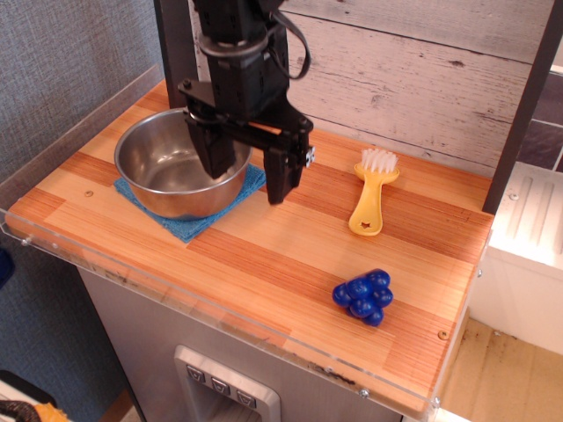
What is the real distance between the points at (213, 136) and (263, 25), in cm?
9.0
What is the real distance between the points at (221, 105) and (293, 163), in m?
0.058
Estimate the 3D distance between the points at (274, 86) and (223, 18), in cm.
6.0
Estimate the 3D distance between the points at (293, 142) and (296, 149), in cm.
0.4
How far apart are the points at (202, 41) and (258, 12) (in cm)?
3.6
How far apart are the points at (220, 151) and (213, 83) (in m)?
0.067
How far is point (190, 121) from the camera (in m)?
0.358
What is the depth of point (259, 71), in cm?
31.8
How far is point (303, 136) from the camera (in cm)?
32.1
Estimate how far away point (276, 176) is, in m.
0.339
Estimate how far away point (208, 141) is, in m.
0.367
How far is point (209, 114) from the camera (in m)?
0.364
